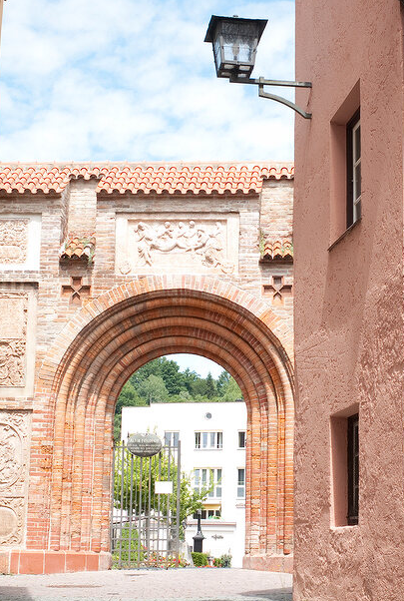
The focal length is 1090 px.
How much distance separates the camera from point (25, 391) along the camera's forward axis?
20472 millimetres

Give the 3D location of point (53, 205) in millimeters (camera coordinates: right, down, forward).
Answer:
(-2823, -1807, 21029)

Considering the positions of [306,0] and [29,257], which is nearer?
[306,0]

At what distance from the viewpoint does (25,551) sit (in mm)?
19836

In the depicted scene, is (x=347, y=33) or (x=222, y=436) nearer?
(x=347, y=33)

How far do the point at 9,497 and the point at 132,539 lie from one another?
3.46 m

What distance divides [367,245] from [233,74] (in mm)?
2812

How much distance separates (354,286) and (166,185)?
41.1ft

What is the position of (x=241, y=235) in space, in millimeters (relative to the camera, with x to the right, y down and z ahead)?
(776, -1262, 21114)

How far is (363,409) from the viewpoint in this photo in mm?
8600

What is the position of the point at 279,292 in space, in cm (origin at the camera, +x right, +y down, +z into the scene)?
(150, -16, 2089)

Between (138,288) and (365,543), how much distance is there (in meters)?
13.0

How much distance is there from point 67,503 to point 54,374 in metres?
2.41

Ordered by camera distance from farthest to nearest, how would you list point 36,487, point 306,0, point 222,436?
point 222,436 > point 36,487 > point 306,0

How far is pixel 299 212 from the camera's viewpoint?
11.5 metres

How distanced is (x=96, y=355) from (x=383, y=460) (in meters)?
13.4

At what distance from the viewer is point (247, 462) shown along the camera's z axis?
70.5 feet

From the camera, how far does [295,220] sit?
460 inches

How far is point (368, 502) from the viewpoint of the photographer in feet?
27.4

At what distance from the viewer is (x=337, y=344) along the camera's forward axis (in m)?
9.55

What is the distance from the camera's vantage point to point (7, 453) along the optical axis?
20.3 m

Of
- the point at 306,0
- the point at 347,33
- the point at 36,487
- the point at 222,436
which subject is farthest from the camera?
the point at 222,436

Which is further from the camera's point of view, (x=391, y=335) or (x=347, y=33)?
(x=347, y=33)
